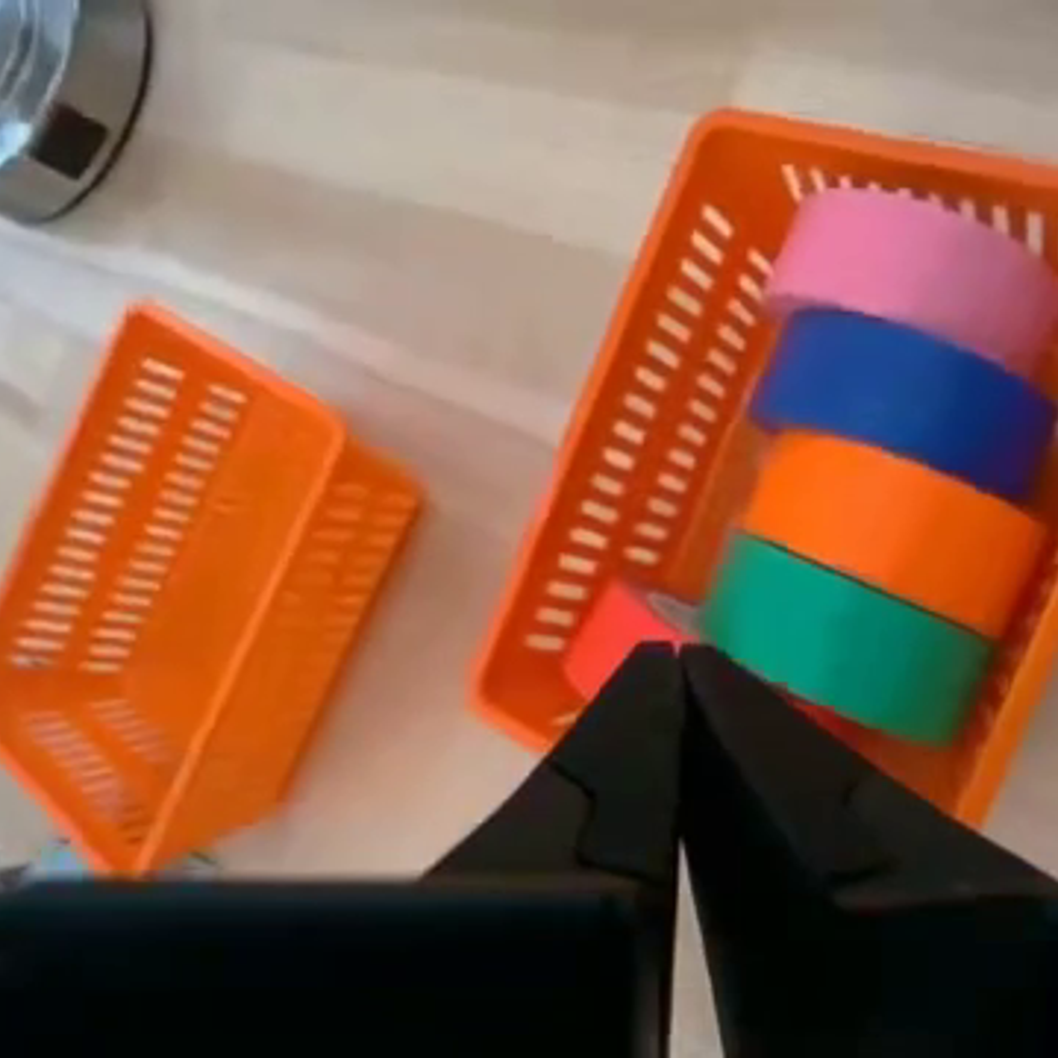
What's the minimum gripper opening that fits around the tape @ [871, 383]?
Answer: roughly 2.4 cm
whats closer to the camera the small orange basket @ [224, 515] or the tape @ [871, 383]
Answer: the tape
